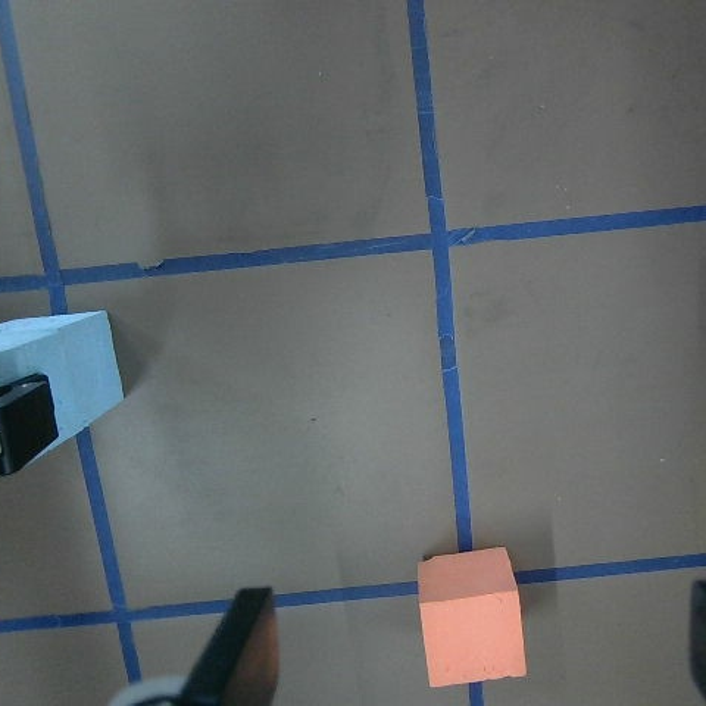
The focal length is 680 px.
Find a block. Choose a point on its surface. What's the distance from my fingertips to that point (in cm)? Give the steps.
Where the fingertips would meet: pixel (478, 599), depth ≈ 16.0 cm
Block: pixel (469, 599), depth ≈ 42.2 cm
Forward = object depth − fingertip depth = 42.2 − 16.0 = 26.2 cm
Right of the fingertips ≈ 1.4 cm
Down from the fingertips ≈ 9.4 cm
Straight-line distance = √(forward² + right² + down²) = √(26.2² + 1.4² + 9.4²) = 27.9 cm
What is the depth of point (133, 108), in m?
0.413
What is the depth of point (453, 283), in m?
0.438
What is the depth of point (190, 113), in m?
0.414
